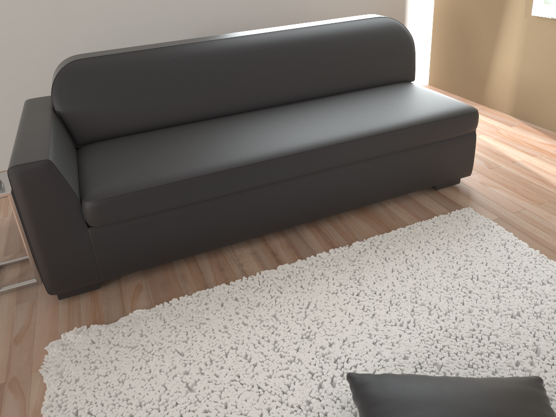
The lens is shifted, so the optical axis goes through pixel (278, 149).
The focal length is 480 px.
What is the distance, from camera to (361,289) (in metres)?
1.92

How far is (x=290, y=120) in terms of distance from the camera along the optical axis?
2.44 m

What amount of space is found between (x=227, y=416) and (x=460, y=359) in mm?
777

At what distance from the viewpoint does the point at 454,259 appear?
2.05 meters

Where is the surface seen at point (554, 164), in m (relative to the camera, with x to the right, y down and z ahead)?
(1.65, 0.09, 2.85)

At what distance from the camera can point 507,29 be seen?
3.44 m

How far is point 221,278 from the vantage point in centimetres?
209

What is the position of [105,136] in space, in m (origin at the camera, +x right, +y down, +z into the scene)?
(-0.85, -0.07, 2.35)

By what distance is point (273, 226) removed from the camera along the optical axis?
7.43 ft

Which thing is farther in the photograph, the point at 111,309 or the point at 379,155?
the point at 379,155

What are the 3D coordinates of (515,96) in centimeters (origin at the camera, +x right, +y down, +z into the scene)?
(174, -39, 351)

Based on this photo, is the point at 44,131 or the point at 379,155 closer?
the point at 44,131

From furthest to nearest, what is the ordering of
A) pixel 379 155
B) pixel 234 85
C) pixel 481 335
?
pixel 234 85, pixel 379 155, pixel 481 335

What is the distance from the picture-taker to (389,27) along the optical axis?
9.63 feet

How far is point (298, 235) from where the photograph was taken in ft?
7.70

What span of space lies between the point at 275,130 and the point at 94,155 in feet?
2.81

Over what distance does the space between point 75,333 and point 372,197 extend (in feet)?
4.82

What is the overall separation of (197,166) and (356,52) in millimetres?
1302

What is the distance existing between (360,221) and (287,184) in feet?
1.56

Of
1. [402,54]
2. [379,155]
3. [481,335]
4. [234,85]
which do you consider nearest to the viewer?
[481,335]

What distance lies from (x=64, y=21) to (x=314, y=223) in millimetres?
2058

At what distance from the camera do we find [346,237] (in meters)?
2.30

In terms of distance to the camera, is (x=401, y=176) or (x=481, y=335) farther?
(x=401, y=176)
